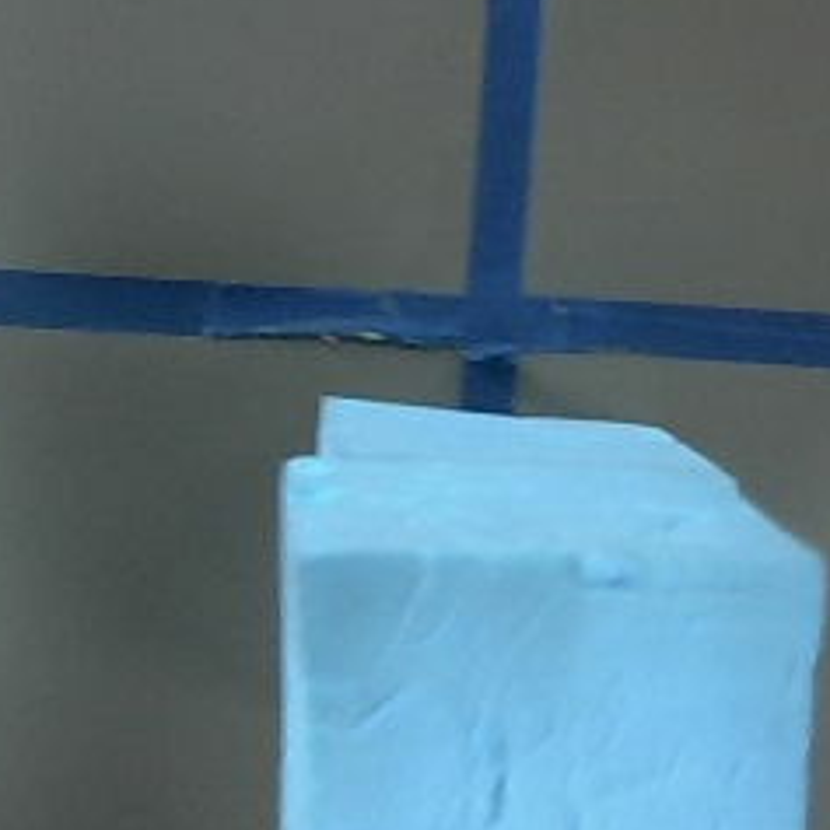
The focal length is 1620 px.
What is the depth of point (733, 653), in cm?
17.7
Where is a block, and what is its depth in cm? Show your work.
Pixel: (551, 639)
Edges: (285, 731), (807, 731)
Apparent size = 807 − 285 = 522 px
True size ≈ 5.7 cm
Distance = focal length × true size ÷ apparent size = 1620 × 5.7 ÷ 522 = 17.7 cm
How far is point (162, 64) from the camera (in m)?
0.283
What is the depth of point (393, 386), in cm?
29.0
